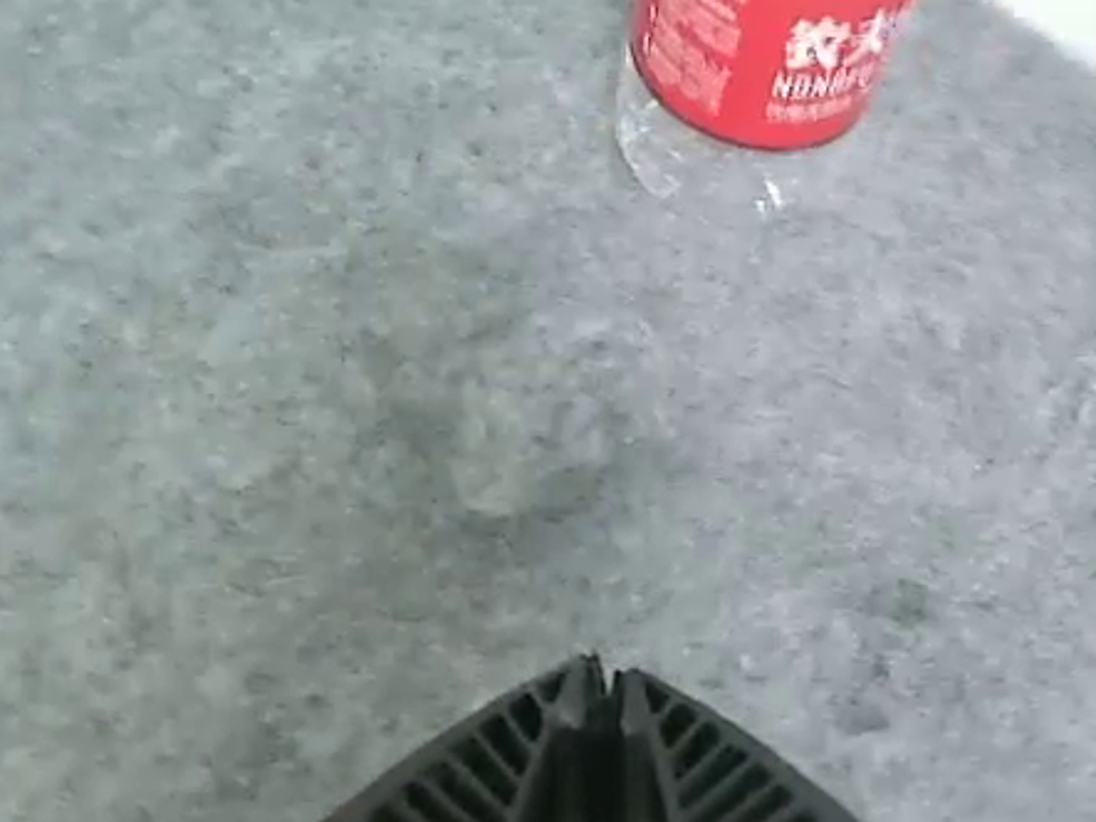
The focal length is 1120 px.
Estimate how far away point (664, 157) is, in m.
0.274
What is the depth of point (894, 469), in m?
0.270
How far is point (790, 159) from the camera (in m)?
0.299
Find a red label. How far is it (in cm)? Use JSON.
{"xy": [760, 53], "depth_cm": 23.6}
